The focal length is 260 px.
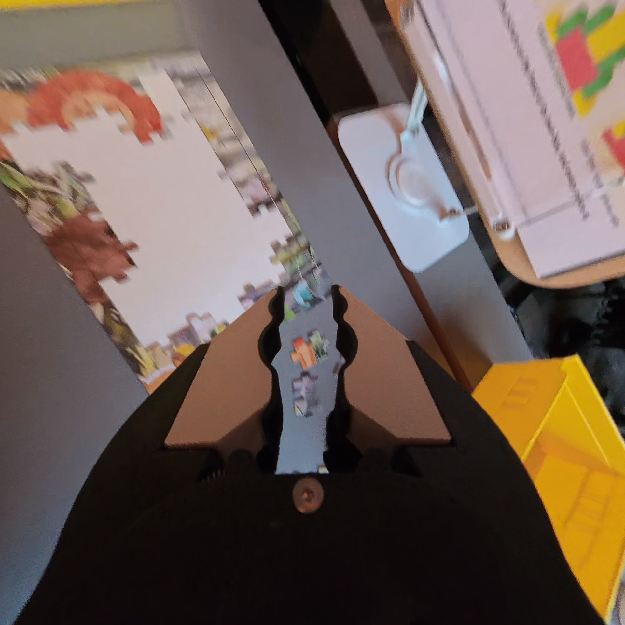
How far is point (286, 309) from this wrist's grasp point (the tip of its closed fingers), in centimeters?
13.9

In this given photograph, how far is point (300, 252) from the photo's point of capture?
304mm

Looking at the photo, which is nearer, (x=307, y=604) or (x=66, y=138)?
(x=307, y=604)

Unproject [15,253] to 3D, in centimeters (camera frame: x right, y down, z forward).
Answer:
(-23.3, -4.6, 20.6)

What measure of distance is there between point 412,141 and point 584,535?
0.574 m

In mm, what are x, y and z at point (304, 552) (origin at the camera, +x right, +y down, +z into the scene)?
(-1, 39, 43)

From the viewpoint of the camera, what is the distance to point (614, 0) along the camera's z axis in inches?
6.52

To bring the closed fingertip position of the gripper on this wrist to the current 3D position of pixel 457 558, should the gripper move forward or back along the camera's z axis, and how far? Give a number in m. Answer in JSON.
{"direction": "back", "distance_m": 0.111}

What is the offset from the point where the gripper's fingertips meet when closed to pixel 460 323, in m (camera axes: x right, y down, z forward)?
(0.225, 0.030, 0.242)

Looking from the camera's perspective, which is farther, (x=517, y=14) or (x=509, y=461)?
(x=517, y=14)

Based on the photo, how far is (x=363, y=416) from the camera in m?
0.069

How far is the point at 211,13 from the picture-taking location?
29.6 cm

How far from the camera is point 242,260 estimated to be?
0.906ft

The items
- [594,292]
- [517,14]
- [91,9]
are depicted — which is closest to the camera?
[517,14]

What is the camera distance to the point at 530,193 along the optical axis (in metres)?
0.220

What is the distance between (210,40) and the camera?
0.292 metres

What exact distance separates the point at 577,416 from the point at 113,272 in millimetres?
580

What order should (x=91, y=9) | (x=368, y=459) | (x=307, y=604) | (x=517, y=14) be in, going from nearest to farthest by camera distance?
(x=307, y=604) → (x=368, y=459) → (x=517, y=14) → (x=91, y=9)

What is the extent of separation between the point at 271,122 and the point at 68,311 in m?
0.285

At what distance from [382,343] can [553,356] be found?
89.02 inches

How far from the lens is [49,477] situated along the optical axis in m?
0.197

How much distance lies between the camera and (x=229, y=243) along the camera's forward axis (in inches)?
10.74

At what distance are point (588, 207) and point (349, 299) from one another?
0.230 metres

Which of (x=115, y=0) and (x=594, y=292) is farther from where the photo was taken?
(x=594, y=292)

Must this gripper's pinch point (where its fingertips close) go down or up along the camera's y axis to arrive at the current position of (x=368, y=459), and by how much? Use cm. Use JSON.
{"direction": "down", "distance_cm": 4.6}

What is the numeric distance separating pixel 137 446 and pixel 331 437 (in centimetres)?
26.0

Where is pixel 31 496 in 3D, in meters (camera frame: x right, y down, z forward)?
(-0.206, 0.135, 0.192)
